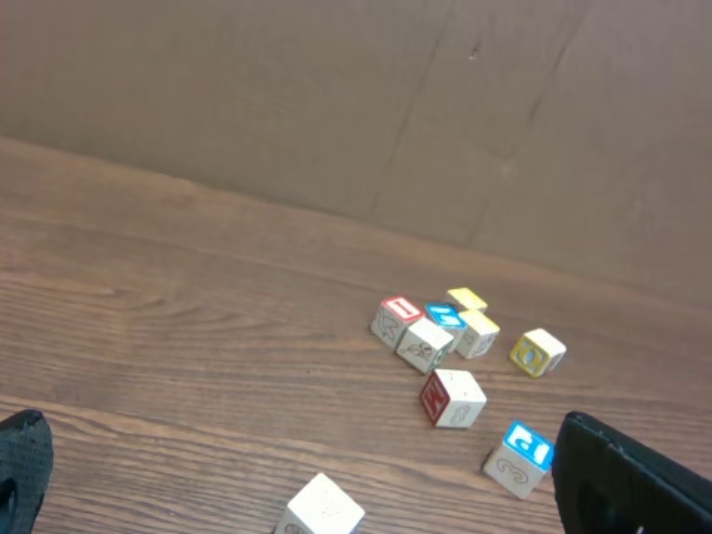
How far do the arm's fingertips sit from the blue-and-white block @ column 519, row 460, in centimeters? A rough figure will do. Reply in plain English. Straight-line range from the fingertips to the blue-and-white block @ column 519, row 460: 27 cm.
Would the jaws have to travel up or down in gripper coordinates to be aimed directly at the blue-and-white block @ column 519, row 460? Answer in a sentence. In gripper coordinates, the vertical direction toward the blue-and-white block @ column 519, row 460 is down.
